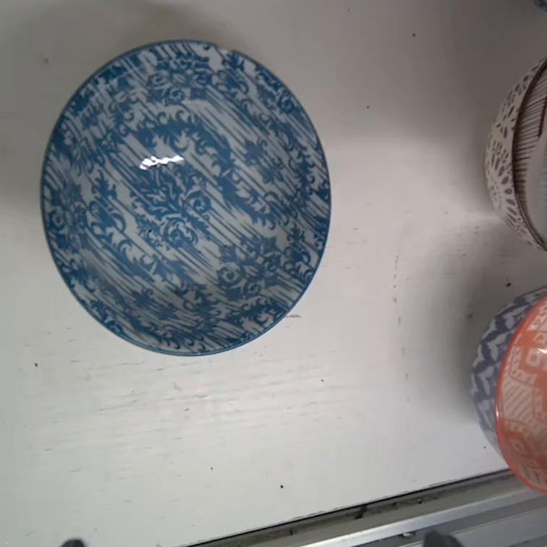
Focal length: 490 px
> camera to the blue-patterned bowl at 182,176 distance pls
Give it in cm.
24.1
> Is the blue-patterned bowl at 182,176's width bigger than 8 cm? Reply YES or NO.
YES.
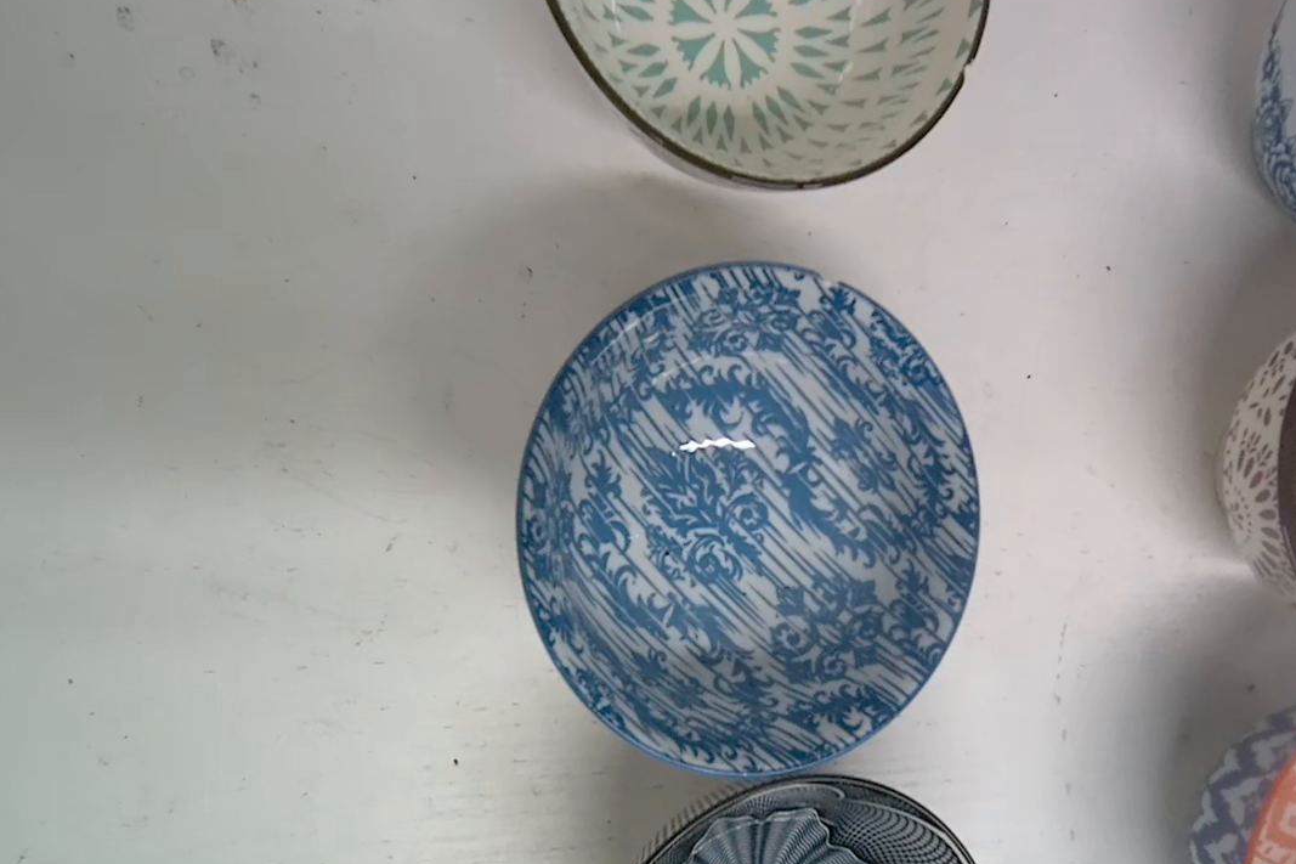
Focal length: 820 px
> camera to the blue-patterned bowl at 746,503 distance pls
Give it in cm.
24.8
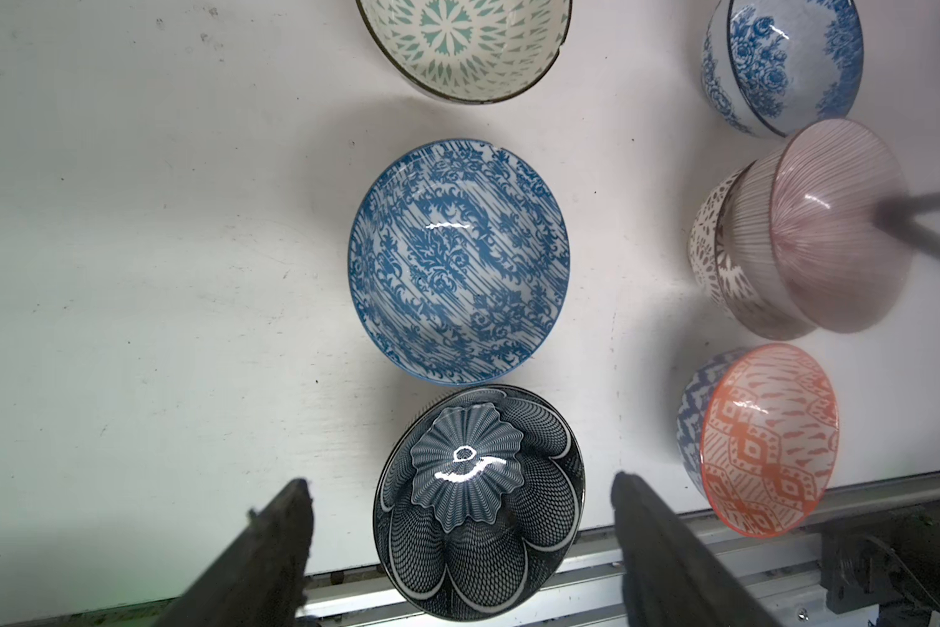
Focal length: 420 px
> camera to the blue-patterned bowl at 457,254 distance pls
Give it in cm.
26.3
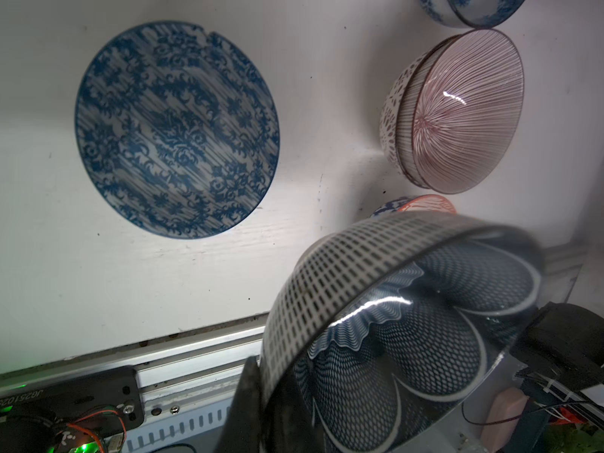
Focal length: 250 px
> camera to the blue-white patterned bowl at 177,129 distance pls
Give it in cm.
19.4
